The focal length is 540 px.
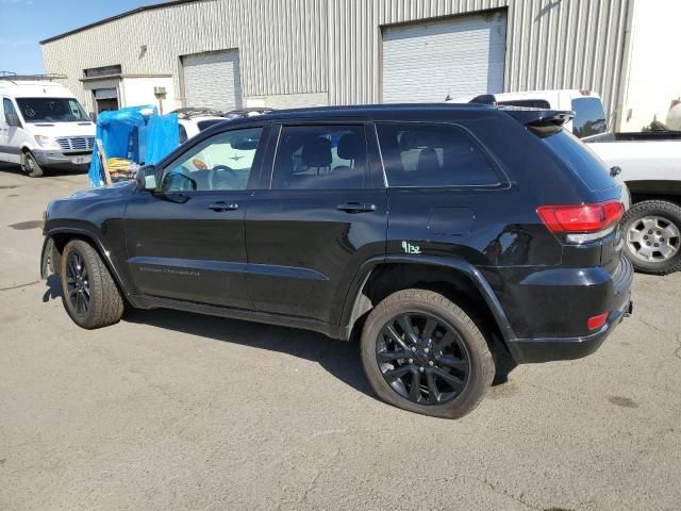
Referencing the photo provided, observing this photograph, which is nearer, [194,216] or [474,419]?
[474,419]

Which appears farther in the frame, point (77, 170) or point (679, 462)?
point (77, 170)

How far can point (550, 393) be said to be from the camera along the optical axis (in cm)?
347

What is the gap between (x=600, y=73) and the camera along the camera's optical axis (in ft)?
40.1

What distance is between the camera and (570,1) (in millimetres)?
12438

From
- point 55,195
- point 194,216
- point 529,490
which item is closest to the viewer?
point 529,490

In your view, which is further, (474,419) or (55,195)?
(55,195)

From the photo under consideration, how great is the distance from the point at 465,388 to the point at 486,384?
4.8 inches

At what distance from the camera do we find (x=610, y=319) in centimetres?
295

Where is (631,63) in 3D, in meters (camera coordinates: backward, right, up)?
(-12.09, 6.57, 4.34)

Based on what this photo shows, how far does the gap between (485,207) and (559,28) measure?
1191cm

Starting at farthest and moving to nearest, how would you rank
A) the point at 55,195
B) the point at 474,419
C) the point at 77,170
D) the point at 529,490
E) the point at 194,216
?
the point at 77,170 > the point at 55,195 > the point at 194,216 > the point at 474,419 > the point at 529,490

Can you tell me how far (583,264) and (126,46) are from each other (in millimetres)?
27844

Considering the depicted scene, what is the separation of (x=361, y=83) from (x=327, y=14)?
103 inches

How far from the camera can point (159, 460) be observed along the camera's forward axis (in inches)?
114

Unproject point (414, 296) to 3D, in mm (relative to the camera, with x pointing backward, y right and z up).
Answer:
(-3152, 435, -241)

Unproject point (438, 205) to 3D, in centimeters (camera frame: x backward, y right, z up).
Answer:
(-298, 55, 28)

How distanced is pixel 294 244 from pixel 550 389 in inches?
76.2

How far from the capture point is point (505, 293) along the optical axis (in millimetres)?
2865

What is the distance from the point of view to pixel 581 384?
357 centimetres

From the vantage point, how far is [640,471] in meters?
2.69

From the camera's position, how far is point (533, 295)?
2.81 meters

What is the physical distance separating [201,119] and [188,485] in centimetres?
890
